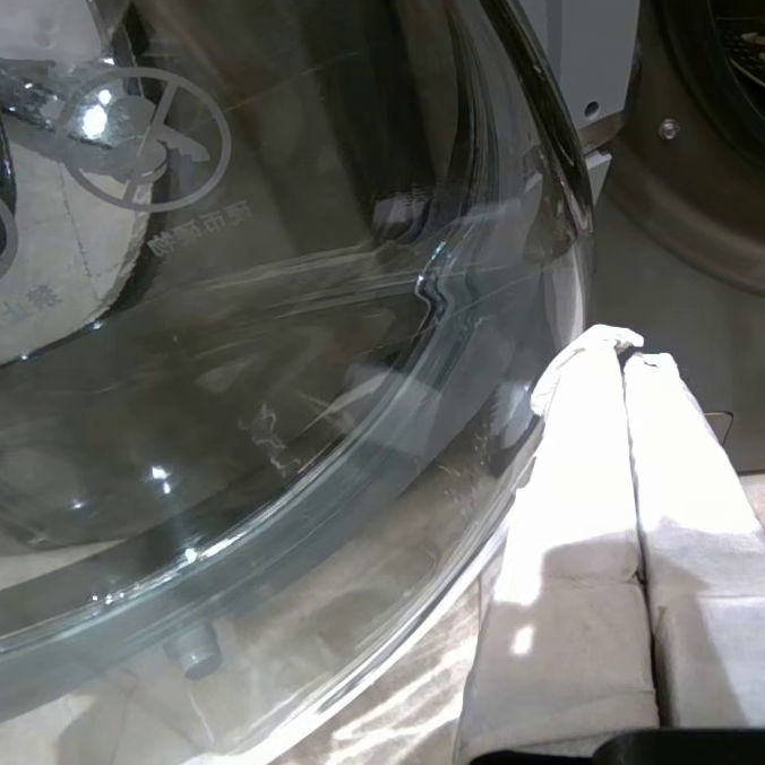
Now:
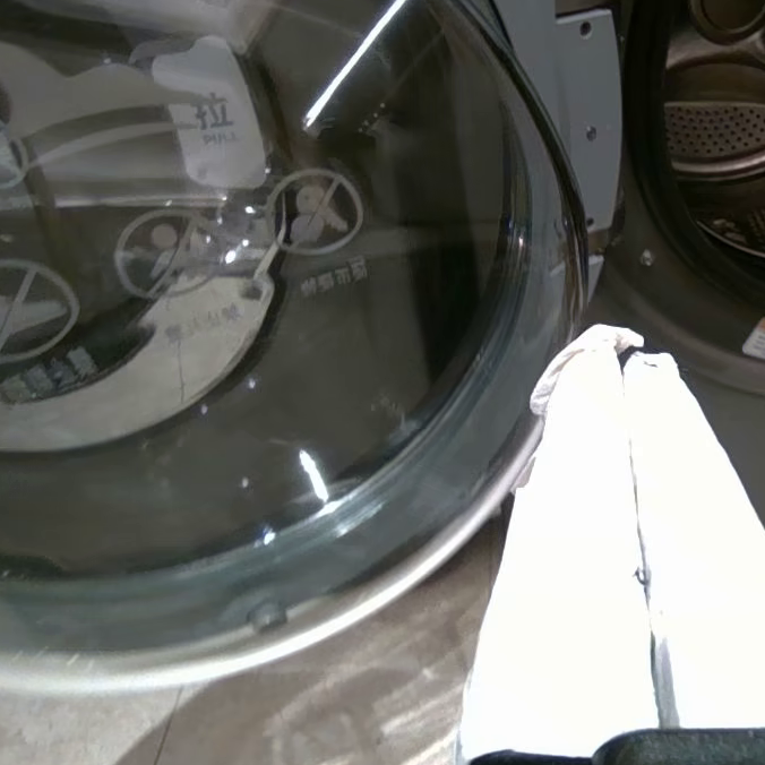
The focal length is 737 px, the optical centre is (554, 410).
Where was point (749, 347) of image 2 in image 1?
out of view
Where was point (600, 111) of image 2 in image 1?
out of view
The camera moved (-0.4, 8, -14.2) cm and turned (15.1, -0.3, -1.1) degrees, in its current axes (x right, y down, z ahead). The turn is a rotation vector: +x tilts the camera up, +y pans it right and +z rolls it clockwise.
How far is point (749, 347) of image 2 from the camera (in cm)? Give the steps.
In image 1: out of view, so can't triangulate
Estimated depth ≈ 69.3 cm
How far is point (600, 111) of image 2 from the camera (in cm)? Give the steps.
In image 1: out of view, so can't triangulate
Estimated depth ≈ 44.7 cm
